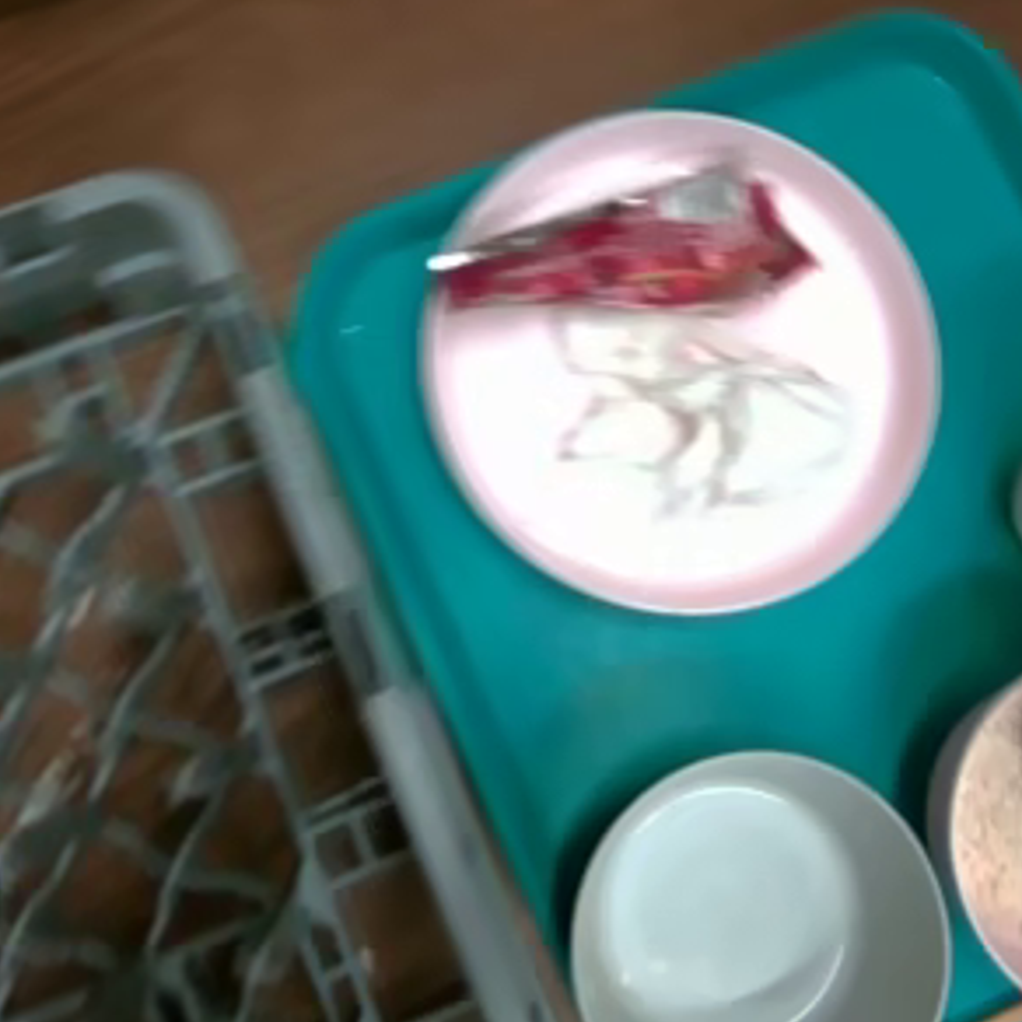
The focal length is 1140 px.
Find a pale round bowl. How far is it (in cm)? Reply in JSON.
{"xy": [757, 904], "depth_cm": 39.7}
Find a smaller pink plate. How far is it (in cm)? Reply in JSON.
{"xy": [712, 558], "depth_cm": 41.3}
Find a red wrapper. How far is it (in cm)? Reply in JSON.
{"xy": [680, 246], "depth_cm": 41.4}
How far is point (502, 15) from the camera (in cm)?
45.2
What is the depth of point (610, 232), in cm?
40.7
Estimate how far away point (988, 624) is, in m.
0.424
